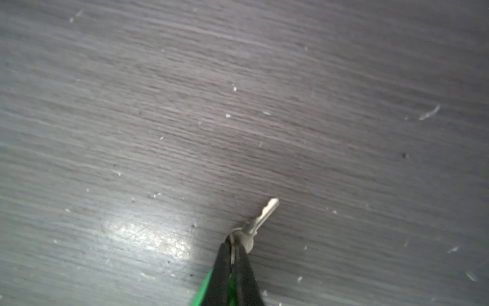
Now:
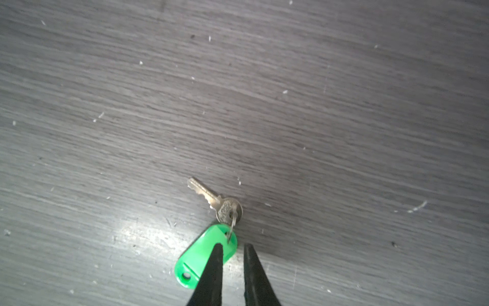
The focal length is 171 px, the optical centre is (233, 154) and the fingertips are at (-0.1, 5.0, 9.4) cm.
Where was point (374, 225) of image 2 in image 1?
[383, 134]
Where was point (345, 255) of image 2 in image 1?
[353, 170]
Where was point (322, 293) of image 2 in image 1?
[328, 215]
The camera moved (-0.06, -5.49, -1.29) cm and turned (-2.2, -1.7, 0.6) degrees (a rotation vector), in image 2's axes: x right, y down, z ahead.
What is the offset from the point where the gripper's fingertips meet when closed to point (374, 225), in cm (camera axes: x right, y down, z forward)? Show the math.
Match in image 1: (383, 134)
Lens distortion: small
With the camera's turn undone = (383, 134) rotated by (2.2, 1.7, -0.6) degrees = (393, 125)
Shift in y = 125 - 225 = -100 px
Pixels from centre = 125 - 154 = -29 px
Depth = (focal length × move down - pixels from centre × move ahead) / shift = (171 × (-5.49) - (-29) × (-1.29)) / (-100) = (-938.79 - 37.41) / (-100) = -976.2 / (-100) = 9.8 cm
Right of the camera ≈ 8.0 cm
Down from the camera ≈ 3.8 cm
From the fingertips = (right, down, depth) - fingertips = (8.0, 3.8, 9.8) - (-0.1, 5.0, 9.4) = (8.1, -1.2, 0.4) cm
Between the fingers? no
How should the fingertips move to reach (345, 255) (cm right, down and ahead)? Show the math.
Match in image 1: (353, 170)
Lens distortion: small
With the camera's turn undone = (353, 170) rotated by (2.2, 1.7, -0.6) degrees = (361, 162)
Shift in y = 162 - 255 = -93 px
Pixels from centre = 162 - 154 = 8 px
Depth = (focal length × move down - pixels from centre × move ahead) / shift = (171 × (-5.49) - 8 × (-1.29)) / (-93) = (-938.79 - (-10.32)) / (-93) = -928.47 / (-93) = 10.0 cm
Right of the camera ≈ 6.6 cm
Down from the camera ≈ 5.5 cm
From the fingertips = (right, down, depth) - fingertips = (6.6, 5.5, 10.0) - (-0.1, 5.0, 9.4) = (6.7, 0.5, 0.6) cm
Between the fingers? no
